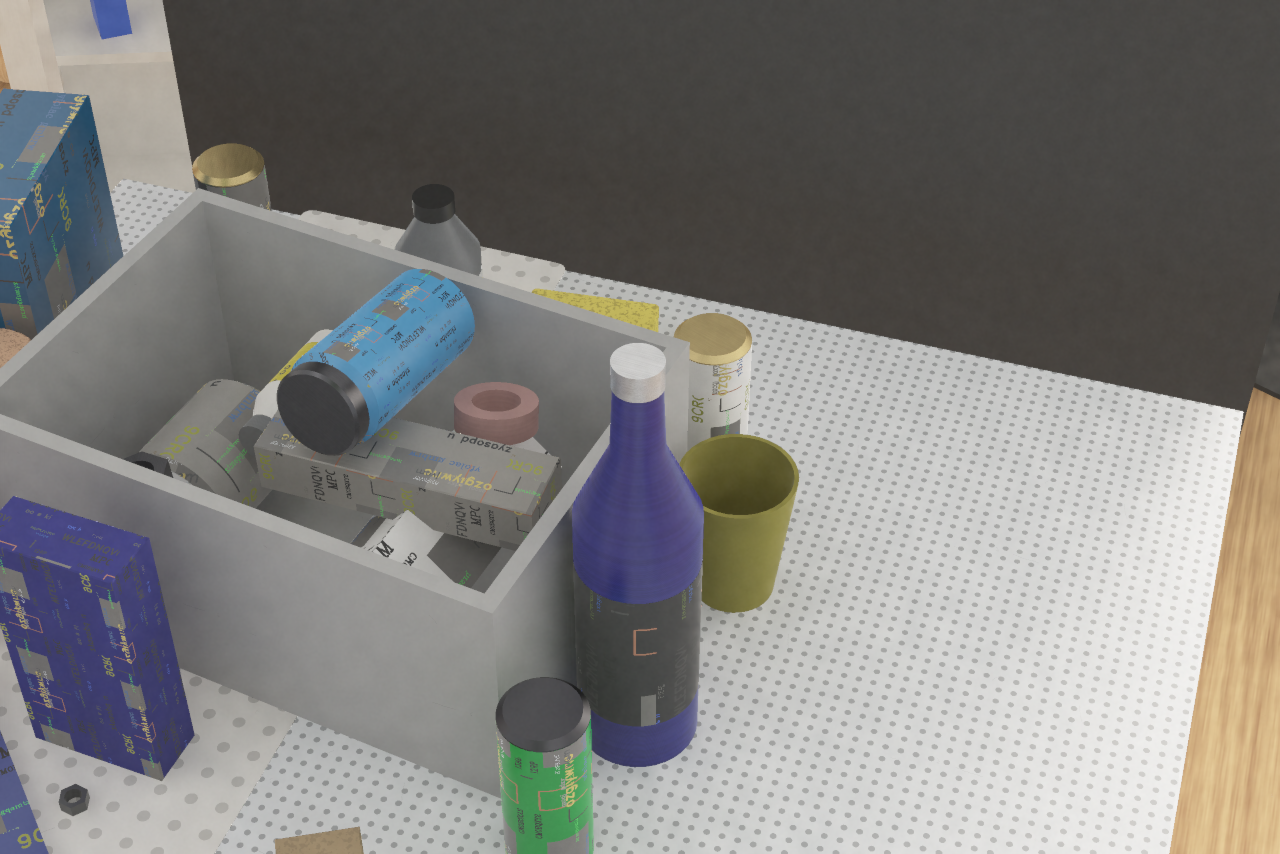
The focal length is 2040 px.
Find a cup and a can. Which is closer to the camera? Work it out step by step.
Cup: pixel (741, 540), depth ≈ 130.6 cm
Can: pixel (545, 768), depth ≈ 112.6 cm
Depths: 112.6 < 130.6
Answer: can
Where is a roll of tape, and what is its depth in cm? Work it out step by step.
Location: (497, 412)
Edges: (454, 413), (538, 413)
Apparent size = 538 − 454 = 84 px
True size ≈ 5.4 cm
Distance from the camera = focal length × true size / apparent size = 2040 × 5.4 / 84 = 131.1 cm
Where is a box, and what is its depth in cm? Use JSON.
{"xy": [91, 638], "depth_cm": 118.4}
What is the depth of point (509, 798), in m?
1.159
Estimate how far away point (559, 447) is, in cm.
141.2
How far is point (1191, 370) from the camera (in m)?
1.660
